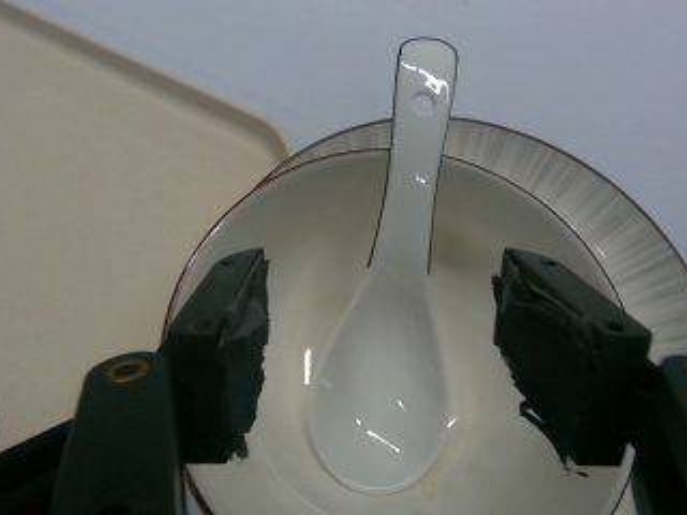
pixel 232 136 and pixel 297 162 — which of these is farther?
pixel 232 136

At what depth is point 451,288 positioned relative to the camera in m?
0.151

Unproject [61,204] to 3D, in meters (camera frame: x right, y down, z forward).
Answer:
(-0.127, -0.024, 0.209)

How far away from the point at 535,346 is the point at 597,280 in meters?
0.050

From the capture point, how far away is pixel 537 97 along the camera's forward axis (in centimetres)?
25.0

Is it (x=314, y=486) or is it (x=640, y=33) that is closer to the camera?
(x=314, y=486)

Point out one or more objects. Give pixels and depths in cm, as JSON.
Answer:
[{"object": "ribbed plate", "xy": [574, 194], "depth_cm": 19.1}, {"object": "white bowl", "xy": [318, 234], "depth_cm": 14.7}, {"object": "white ceramic soup spoon", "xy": [393, 322], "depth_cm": 14.7}]

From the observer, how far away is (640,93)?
0.254m

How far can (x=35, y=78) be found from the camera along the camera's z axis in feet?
0.790

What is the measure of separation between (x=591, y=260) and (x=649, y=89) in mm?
192

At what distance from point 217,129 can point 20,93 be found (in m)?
0.106

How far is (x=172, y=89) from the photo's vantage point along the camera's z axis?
0.234 meters

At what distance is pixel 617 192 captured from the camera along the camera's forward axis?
0.185 metres

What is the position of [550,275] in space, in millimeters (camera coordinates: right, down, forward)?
(38, 3, 85)

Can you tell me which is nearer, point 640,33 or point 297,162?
point 297,162

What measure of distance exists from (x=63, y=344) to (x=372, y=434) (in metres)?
0.126

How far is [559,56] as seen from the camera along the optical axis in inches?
10.40

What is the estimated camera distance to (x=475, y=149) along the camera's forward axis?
199mm
